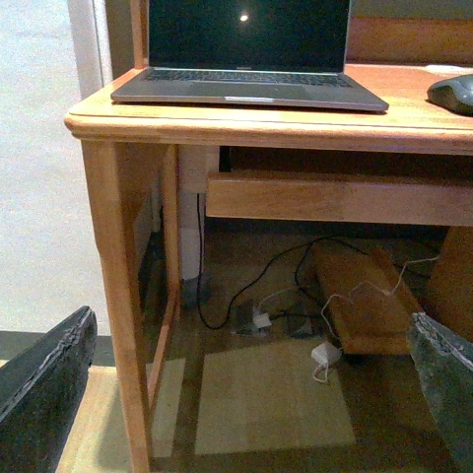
**How far forward of the tool tip is the mouse at [468, 94], along the tool axis? Report lengths in cm. No need to be exact. Answer in JSON.**
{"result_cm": 35}

**What's the sideways correction so the jaws line up with the mouse at [468, 94]? Report lengths in cm. No need to be exact. Answer in JSON. Count right as positive.**
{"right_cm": 26}

